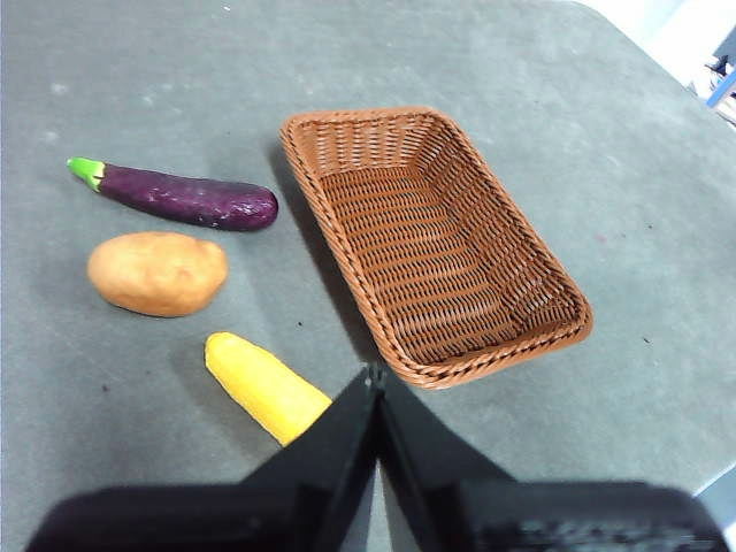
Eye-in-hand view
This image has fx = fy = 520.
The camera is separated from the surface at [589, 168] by 68.6cm.
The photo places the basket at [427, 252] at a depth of 51.0cm.
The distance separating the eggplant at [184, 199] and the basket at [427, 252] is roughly 22.6cm.
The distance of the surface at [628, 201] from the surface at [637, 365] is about 25.2cm.
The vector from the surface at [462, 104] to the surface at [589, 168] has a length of 18.7cm.
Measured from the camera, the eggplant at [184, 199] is 43.6cm away.
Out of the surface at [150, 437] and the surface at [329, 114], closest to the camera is the surface at [150, 437].
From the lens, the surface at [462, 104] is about 70.3cm away.
